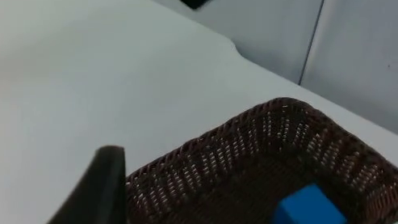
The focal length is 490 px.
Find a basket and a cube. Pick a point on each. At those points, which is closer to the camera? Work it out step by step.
Basket: at (204, 164), depth ~ 57.9 cm
Cube: at (308, 212), depth ~ 50.2 cm
Compare the depths: 50.2 < 57.9
Closer to the camera: cube
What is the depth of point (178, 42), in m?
0.841
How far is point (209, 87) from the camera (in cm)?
75.2
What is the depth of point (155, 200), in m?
0.551
